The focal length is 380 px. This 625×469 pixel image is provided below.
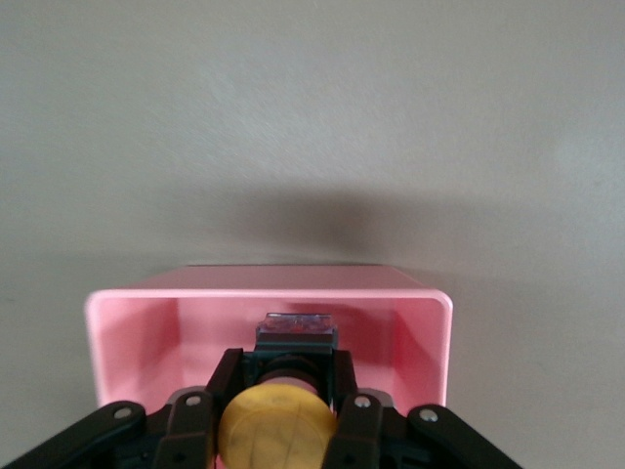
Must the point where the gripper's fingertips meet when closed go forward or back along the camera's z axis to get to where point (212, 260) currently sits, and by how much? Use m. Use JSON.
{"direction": "forward", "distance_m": 0.054}

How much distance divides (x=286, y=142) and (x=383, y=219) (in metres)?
0.068

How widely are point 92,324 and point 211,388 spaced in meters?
0.061

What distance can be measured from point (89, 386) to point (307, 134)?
20.2cm

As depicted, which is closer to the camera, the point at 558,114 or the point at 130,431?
the point at 130,431

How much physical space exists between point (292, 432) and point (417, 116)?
166 mm

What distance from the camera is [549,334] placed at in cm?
22.2

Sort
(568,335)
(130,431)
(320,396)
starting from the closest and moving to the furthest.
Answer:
(130,431)
(320,396)
(568,335)

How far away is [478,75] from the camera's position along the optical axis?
0.200 m

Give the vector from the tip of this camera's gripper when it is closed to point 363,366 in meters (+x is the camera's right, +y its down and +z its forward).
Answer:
(0.040, 0.018, 0.061)

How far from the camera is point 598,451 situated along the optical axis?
23.3cm

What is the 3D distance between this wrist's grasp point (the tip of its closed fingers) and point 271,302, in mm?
61

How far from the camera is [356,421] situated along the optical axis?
105 mm

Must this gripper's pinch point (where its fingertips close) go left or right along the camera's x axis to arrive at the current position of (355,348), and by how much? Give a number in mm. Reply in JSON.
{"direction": "right", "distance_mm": 35}

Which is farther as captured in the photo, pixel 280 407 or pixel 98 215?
pixel 98 215

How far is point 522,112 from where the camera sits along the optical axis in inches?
7.98

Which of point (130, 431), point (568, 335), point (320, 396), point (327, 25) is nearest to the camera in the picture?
point (130, 431)

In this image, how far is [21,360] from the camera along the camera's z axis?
0.229 m

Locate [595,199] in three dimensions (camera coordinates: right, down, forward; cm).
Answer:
(15.7, -2.0, 20.9)

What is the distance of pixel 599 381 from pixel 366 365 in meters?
0.141

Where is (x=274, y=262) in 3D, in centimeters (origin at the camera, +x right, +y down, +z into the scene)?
(-2.3, 1.5, 21.7)

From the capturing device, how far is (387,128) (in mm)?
205

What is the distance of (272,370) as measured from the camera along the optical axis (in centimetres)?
14.2

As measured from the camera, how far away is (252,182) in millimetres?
210

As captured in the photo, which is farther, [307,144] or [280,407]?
[307,144]

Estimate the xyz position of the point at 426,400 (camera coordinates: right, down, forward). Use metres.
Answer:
(0.051, 0.076, 0.174)

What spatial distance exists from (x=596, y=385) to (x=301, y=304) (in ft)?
0.608
